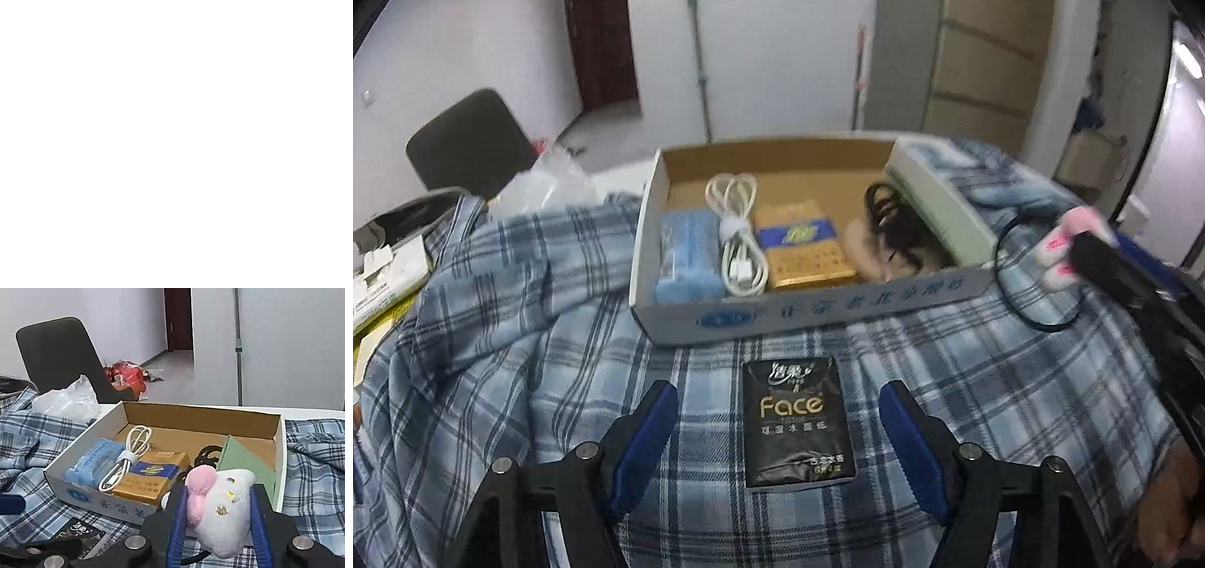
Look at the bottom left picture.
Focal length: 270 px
How far is the chair @ <61, 356> from me, looking through this camera? Roughly is fine. approx. 96 centimeters
what's the real distance the chair @ <61, 356> to the cardboard box @ <120, 507>
Roughly is fine. approx. 88 centimeters
From this vantage point, how far off is point <87, 323>? Roughly is fine. approx. 240 centimeters
Give me the range from the camera to the green pouch @ <242, 458>. Roughly is fine. approx. 26 centimeters
How far away does the cardboard box @ <120, 507> sit from the point where this was shot? Roughly is fine. approx. 24 centimeters
How much distance separates the camera from point <312, 467>? Roughly is fine. approx. 30 centimeters
Can you tell how far point <343, 461> is from the camera? Roughly is fine. approx. 27 centimeters
Point <128, 313> is how far from the camera? Roughly is fine. approx. 306 centimeters
